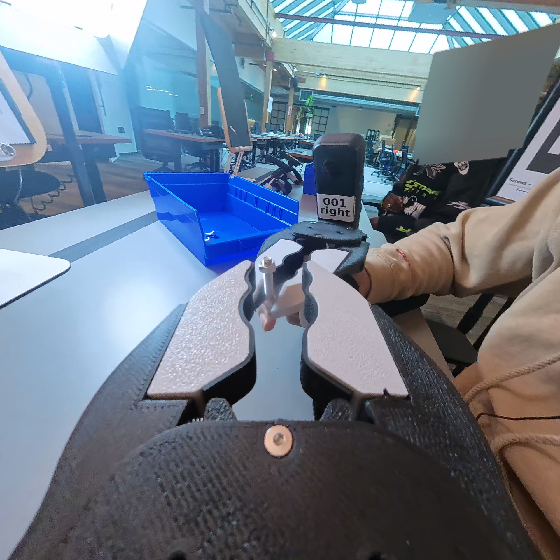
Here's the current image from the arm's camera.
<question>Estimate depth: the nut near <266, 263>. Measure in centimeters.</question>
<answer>14.2 cm</answer>
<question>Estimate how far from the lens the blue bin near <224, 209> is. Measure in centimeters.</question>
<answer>67.9 cm</answer>
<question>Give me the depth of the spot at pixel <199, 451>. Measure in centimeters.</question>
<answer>4.8 cm</answer>
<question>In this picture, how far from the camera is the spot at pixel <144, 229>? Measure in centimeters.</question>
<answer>51.2 cm</answer>
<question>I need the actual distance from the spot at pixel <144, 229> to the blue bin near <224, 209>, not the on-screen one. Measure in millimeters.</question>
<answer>234 mm</answer>
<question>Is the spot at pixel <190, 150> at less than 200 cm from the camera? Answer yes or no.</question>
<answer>No</answer>
